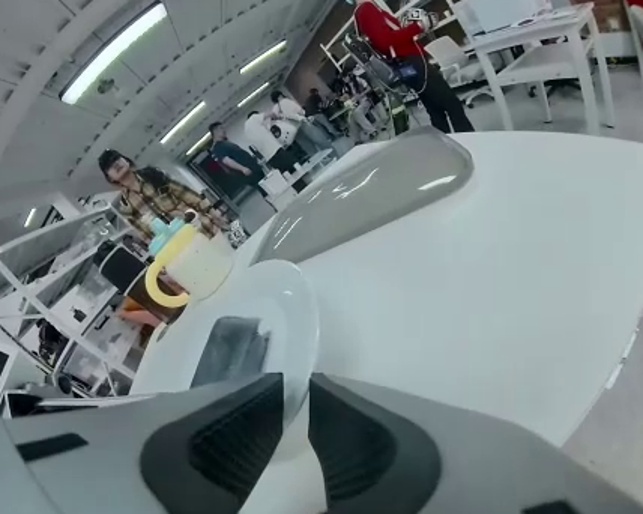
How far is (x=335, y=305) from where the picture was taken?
0.701 feet

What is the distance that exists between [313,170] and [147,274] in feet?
8.56

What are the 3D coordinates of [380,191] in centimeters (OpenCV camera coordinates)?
(8.3, -9.0, 30.6)

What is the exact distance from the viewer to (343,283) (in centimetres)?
23.1

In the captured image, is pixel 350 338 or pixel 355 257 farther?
pixel 355 257

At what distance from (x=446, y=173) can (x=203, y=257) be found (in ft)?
1.44

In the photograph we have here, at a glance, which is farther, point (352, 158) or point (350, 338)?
point (352, 158)

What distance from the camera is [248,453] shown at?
74 mm

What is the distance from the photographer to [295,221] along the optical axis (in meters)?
0.43

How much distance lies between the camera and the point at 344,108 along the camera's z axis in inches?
131.03

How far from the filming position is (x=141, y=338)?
63.26 inches

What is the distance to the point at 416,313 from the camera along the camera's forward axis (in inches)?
6.22

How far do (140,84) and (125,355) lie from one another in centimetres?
360.7

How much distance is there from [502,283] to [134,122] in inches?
187.95

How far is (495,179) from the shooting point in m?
0.20

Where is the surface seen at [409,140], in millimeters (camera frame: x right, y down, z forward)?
(162, -211, 379)

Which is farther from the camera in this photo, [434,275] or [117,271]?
[117,271]

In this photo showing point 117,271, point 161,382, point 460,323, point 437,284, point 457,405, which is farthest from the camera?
point 117,271

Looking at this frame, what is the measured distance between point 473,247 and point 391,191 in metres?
0.15

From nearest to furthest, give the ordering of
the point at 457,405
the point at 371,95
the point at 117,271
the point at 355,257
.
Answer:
1. the point at 457,405
2. the point at 355,257
3. the point at 117,271
4. the point at 371,95

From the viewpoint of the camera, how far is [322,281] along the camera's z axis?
255 mm

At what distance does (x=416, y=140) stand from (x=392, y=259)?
0.27 metres

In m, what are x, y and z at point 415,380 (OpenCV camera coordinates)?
(0.059, 0.075, 0.125)
